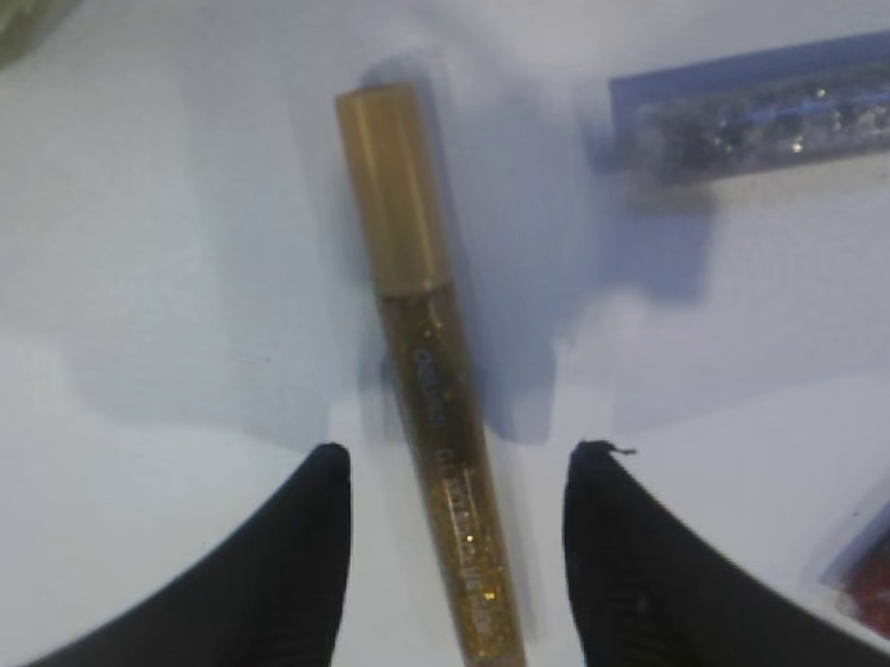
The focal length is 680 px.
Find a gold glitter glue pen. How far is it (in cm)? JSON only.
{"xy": [381, 125], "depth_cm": 10.7}
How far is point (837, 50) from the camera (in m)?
0.112
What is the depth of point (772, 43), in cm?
11.1
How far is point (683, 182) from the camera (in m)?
0.115
